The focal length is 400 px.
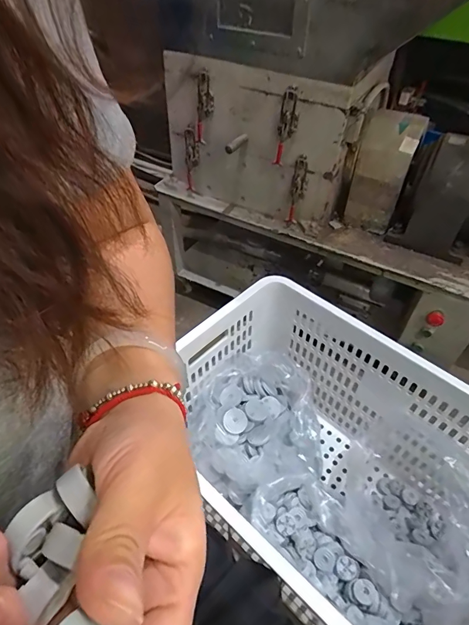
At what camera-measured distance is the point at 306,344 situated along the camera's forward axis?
77.2 centimetres

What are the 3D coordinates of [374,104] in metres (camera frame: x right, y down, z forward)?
(0.392, -0.581, 1.115)

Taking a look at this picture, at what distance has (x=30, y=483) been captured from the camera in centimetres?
20.7

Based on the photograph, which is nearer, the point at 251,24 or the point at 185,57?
the point at 251,24

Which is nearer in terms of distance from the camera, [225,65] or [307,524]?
[307,524]

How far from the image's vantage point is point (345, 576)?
0.58 m

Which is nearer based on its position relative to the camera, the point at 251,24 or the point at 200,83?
the point at 251,24

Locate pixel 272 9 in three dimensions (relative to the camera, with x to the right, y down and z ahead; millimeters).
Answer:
(79, -635, 836)

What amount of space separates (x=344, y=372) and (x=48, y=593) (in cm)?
65.5

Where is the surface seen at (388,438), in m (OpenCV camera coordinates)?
(0.291, 0.238, 0.755)

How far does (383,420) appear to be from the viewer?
28.99 inches

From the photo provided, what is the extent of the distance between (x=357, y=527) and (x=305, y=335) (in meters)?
0.33

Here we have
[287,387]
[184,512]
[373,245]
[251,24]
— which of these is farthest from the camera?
[373,245]

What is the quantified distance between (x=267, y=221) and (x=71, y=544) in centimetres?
104.7

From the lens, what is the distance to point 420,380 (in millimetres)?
623

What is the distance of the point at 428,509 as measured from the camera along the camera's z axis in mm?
728

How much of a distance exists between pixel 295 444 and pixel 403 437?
199mm

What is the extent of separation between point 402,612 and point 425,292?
70.3cm

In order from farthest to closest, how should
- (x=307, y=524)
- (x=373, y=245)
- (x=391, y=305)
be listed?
(x=391, y=305) > (x=373, y=245) > (x=307, y=524)

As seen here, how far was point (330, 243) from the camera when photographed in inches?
41.74

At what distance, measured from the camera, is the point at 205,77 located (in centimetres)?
98.7

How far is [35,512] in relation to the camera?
0.508ft

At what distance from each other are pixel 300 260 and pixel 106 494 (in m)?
1.37
